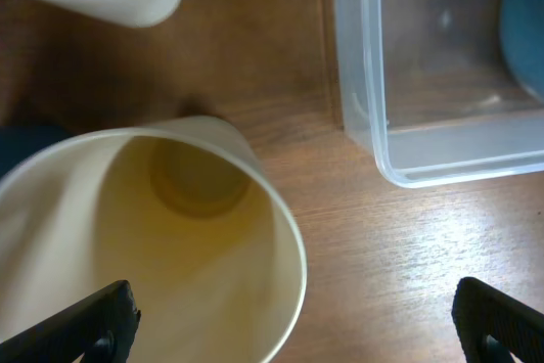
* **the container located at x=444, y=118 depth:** 27.5 cm.
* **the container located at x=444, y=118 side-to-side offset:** 12.2 cm to the right.
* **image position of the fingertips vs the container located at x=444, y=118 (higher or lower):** Lower.
